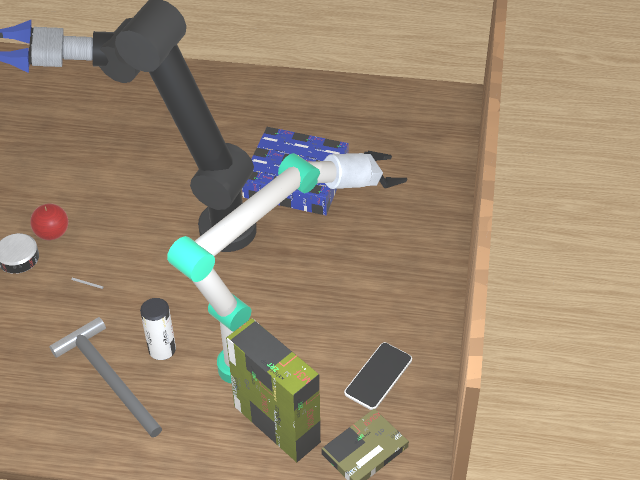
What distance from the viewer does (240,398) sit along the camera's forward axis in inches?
85.80

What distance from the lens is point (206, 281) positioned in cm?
199.3

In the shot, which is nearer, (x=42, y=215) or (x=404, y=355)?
(x=404, y=355)

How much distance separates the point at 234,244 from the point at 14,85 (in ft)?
2.47

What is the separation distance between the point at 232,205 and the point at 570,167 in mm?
1650

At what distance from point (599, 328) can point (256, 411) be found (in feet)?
4.85

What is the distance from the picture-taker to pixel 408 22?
4217mm

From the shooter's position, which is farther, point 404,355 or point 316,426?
point 404,355

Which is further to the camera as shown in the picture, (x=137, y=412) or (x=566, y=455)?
(x=566, y=455)

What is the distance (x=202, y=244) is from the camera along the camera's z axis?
6.436ft

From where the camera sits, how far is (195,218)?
2538mm

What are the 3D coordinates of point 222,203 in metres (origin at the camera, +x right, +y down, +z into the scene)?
(-0.192, -0.072, 2.366)

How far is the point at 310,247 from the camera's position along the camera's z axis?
248.1 centimetres

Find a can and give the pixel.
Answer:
(158, 328)

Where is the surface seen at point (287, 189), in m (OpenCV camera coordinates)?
(-0.058, -0.091, 2.156)

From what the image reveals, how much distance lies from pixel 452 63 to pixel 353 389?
6.781 feet

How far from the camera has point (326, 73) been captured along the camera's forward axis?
2835 mm

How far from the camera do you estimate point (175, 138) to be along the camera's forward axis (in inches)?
106.20
